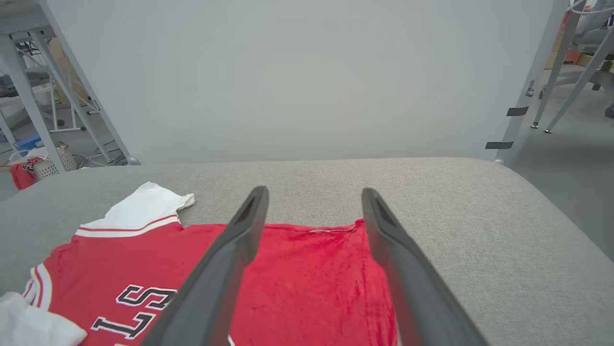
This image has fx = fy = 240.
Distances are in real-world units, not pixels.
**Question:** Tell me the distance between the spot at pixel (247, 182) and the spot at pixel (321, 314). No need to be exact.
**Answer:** 26 centimeters

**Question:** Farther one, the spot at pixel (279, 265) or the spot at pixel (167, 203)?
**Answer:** the spot at pixel (167, 203)

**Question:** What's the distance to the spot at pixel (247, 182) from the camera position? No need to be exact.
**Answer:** 43 centimeters

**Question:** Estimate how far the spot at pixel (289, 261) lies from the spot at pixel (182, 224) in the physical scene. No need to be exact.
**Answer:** 18 centimeters

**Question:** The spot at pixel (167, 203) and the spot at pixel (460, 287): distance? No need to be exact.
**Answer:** 41 centimeters

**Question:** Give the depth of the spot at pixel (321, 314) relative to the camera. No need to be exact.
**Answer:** 23 centimeters

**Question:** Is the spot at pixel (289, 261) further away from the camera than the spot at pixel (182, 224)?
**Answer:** no

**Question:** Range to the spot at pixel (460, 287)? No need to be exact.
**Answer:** 24 centimeters

